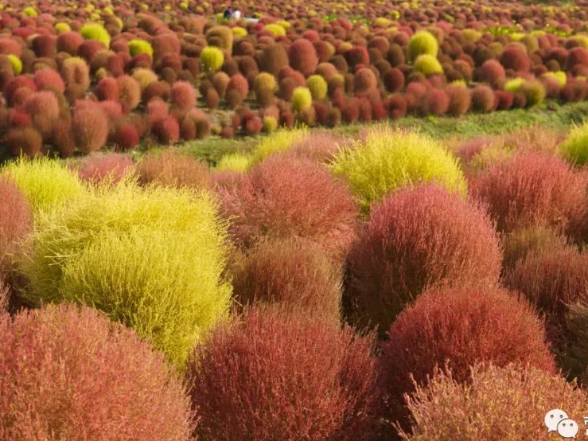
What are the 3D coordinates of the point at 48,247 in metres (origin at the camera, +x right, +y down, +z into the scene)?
(-1.69, 0.19, 4.72)

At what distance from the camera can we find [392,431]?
3898mm

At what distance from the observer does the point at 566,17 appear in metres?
39.5

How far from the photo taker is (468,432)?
9.27 feet

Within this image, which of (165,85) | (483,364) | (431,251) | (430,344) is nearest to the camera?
(483,364)

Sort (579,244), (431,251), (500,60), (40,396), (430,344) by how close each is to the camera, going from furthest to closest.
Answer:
(500,60), (579,244), (431,251), (430,344), (40,396)

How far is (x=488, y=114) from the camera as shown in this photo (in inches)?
758

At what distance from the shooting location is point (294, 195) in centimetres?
622

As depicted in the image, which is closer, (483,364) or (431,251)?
(483,364)

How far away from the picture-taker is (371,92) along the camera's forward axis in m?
18.6

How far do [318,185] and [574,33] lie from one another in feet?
98.8

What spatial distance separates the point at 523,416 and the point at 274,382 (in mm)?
1141

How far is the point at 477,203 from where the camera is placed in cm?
612

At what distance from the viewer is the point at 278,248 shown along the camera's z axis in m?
5.16

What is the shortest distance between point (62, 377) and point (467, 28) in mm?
29712

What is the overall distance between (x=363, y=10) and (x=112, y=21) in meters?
19.5

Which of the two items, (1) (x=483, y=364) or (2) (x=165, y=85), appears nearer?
(1) (x=483, y=364)

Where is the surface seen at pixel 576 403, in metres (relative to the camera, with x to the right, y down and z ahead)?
(1.23, 0.80, 3.08)

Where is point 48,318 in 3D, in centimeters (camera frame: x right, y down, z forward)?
(-107, 43, 300)

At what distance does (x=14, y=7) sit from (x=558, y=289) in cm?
3530

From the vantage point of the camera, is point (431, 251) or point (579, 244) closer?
point (431, 251)

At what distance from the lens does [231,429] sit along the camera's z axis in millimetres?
3375

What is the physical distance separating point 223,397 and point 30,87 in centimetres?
1398
